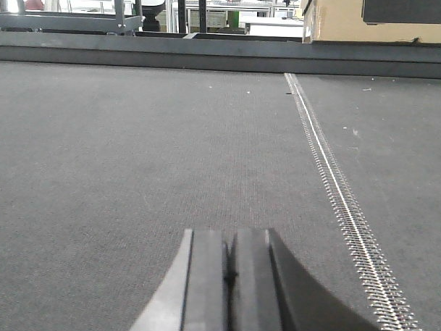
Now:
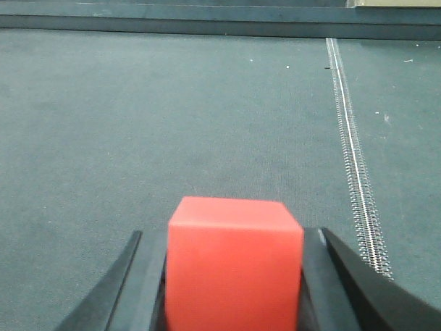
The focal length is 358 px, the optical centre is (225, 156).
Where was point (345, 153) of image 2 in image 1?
[317, 161]
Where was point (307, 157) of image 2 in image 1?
[276, 165]
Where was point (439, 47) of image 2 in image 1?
[394, 80]
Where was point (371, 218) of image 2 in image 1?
[357, 221]
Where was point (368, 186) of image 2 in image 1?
[349, 190]
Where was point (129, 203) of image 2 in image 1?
[54, 213]
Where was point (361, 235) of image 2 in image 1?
[350, 238]
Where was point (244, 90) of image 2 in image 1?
[203, 109]
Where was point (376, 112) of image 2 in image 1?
[344, 127]
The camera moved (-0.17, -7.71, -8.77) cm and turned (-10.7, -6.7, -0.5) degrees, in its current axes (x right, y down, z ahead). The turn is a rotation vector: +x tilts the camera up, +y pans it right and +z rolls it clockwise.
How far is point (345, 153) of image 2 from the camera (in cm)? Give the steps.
In image 1: (317, 161)
Lens distortion: small
Corrected for the turn = (317, 161) rotated by (10.7, 6.7, 0.5) degrees = (365, 93)
Shift in y = 93 − 153 = -60 px
Pixels from centre = 93 − 156 = -63 px
Depth = (focal length × move down − pixels from centre × move ahead) ÷ shift = (358 × (-7.71) − (-63) × (-8.77)) ÷ (-60) = (-2760.18 − 552.51) ÷ (-60) = -3312.69 ÷ (-60) = 55.2 cm
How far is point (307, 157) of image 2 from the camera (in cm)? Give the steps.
In image 1: (276, 165)
Lens distortion: small
Corrected for the turn = (276, 165) rotated by (10.7, 6.7, 0.5) degrees = (321, 98)
Shift in y = 98 − 157 = -59 px
Pixels from centre = 98 − 156 = -58 px
Depth = (focal length × move down − pixels from centre × move ahead) ÷ shift = (358 × (-7.71) − (-58) × (-8.77)) ÷ (-59) = (-2760.18 − 508.66) ÷ (-59) = -3268.84 ÷ (-59) = 55.4 cm
